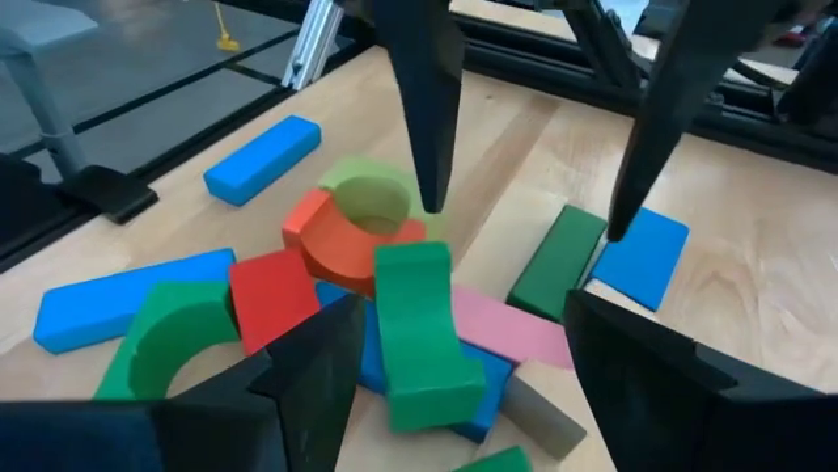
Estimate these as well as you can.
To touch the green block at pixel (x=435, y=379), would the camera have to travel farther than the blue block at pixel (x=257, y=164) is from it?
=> No
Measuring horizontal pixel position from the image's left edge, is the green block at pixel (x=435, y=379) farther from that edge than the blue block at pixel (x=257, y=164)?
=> Yes
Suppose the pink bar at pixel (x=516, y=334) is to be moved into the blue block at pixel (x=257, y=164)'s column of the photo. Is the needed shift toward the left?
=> Yes
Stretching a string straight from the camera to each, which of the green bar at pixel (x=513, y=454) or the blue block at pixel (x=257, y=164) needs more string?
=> The blue block
